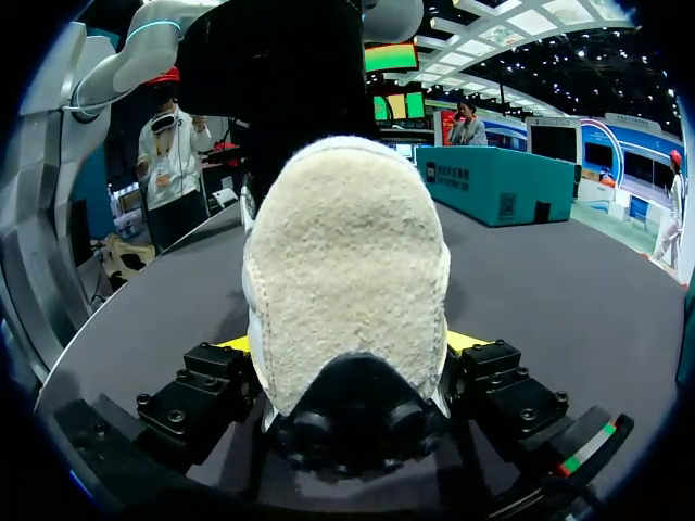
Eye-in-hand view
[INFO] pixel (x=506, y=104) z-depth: 5.350 m
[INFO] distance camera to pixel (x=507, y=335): 0.133 m
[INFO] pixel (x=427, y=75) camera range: 5.256 m
